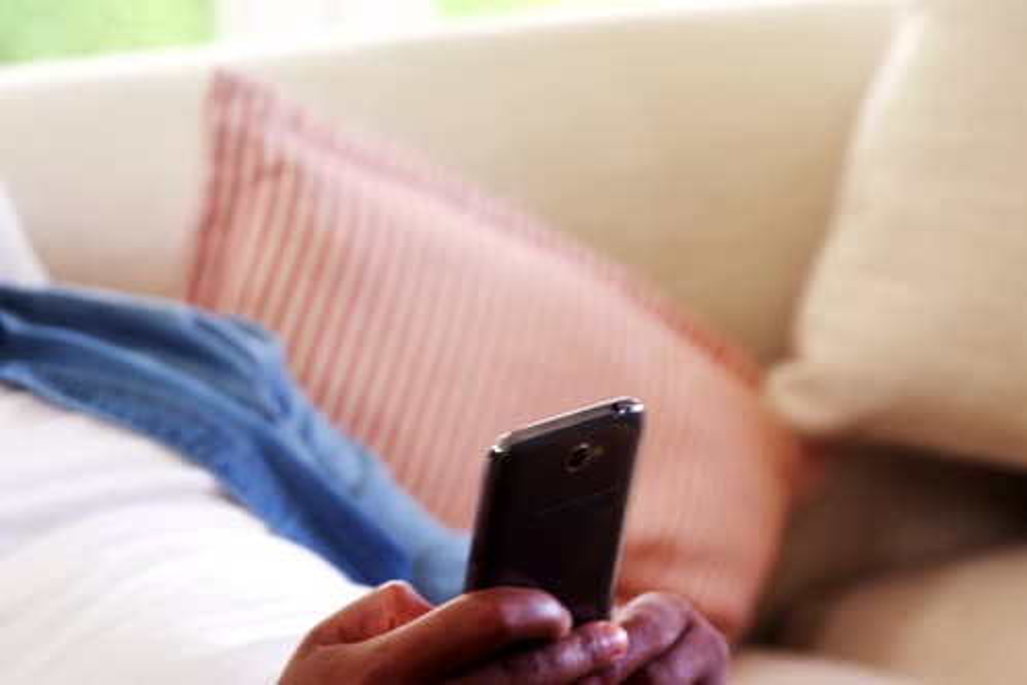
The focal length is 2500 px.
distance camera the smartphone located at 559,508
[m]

roughly 1.194 m

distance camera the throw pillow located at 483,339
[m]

roughly 1.781 m

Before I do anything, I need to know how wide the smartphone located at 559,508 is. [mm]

roughly 71 mm

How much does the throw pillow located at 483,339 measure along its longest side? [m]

roughly 0.476 m

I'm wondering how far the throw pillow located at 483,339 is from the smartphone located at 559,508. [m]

roughly 0.596 m

